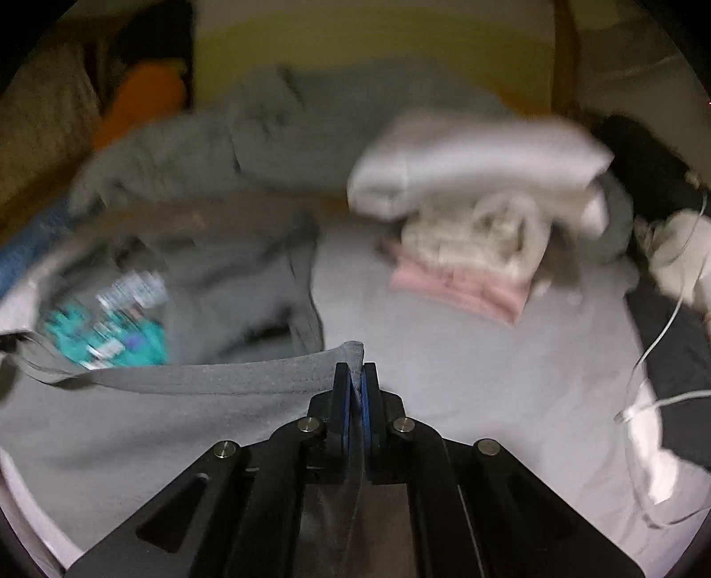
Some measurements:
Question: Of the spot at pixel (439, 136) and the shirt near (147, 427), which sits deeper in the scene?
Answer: The spot at pixel (439, 136) is farther.

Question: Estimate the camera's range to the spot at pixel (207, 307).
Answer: Close to 9.2 inches.

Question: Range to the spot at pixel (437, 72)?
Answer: Estimated at 19.6 inches.

